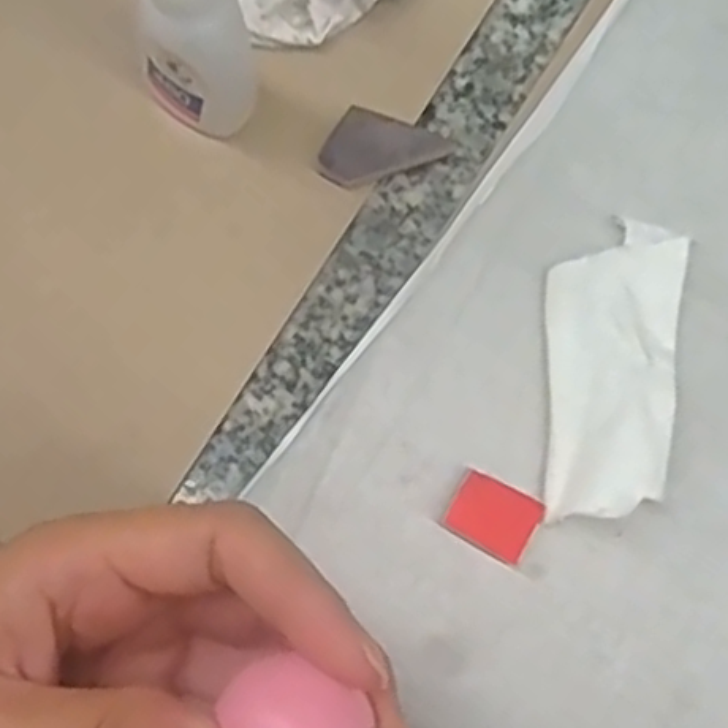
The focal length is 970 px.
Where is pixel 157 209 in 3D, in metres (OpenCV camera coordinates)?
(-0.106, -0.079, 0.496)

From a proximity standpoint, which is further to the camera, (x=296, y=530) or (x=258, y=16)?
(x=258, y=16)

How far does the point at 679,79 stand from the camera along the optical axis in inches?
11.62

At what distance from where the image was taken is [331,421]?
26.2cm

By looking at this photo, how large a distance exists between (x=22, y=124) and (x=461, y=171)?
0.243 metres

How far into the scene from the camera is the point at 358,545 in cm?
25.8

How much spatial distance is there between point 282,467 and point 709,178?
0.486ft

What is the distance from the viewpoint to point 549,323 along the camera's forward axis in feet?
0.906

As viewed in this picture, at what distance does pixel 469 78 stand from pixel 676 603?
0.159 meters

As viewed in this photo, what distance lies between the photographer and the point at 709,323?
28.1 centimetres

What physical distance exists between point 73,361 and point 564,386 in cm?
32.3

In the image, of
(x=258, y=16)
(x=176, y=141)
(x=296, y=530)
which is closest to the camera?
(x=296, y=530)

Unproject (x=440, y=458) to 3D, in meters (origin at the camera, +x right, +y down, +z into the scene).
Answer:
(0.021, 0.026, 0.267)

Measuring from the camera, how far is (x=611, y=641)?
0.258m

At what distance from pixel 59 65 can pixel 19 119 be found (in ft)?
0.100

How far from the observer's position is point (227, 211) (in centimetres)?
51.0

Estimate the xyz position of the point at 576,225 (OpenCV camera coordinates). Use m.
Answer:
(0.059, -0.039, 0.282)

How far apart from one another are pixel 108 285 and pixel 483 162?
0.907 ft

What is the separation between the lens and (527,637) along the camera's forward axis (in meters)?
0.256

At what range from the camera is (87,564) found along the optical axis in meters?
0.181

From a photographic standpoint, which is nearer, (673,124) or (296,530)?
(296,530)

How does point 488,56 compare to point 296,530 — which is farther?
point 488,56

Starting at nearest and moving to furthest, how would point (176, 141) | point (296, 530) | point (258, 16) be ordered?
point (296, 530) < point (258, 16) < point (176, 141)
